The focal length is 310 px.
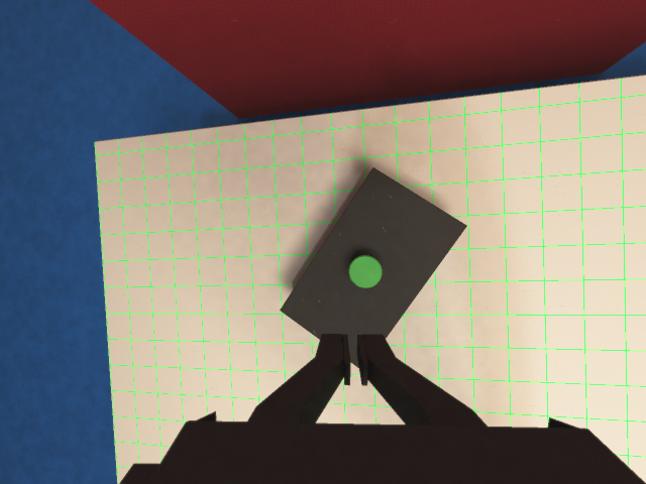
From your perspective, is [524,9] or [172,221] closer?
[172,221]

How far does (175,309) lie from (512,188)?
22.72 inches

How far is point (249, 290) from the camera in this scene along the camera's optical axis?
517mm

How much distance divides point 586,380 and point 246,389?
0.511m

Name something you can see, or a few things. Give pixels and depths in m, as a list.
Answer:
- box [386,237]: 0.393 m
- cylinder [365,270]: 0.376 m

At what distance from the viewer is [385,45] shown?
0.762 metres

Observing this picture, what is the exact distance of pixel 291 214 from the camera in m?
0.498

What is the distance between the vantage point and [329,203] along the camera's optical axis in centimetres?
48.6

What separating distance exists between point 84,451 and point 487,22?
2.157 meters

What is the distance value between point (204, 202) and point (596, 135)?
589 mm

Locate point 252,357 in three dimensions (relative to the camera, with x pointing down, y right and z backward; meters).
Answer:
(0.196, -0.119, -0.520)

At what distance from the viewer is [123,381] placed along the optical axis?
57.0cm

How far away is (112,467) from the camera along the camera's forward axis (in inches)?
53.45

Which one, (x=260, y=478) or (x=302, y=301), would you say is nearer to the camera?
(x=260, y=478)

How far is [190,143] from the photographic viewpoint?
1.729ft

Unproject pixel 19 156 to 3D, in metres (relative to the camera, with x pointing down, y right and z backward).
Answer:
(-0.387, -1.375, -1.390)

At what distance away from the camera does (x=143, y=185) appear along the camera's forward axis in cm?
54.7

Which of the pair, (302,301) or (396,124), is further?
(396,124)
